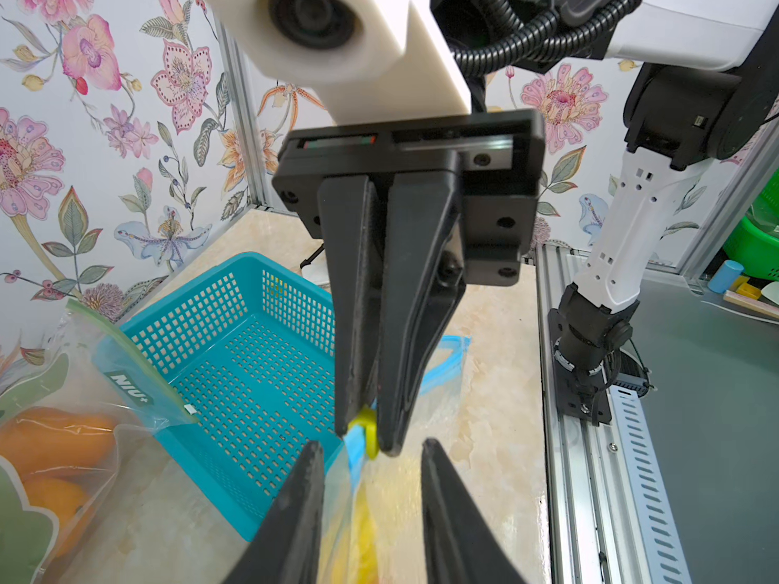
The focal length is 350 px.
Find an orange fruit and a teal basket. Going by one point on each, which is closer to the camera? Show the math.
Orange fruit: pixel (58, 495), depth: about 33.6 cm
Teal basket: pixel (236, 337), depth: about 59.4 cm
Depths: 33.6 < 59.4
Closer to the camera: orange fruit
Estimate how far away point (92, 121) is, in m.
0.55
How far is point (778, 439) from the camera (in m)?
0.49
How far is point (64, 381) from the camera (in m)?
0.39
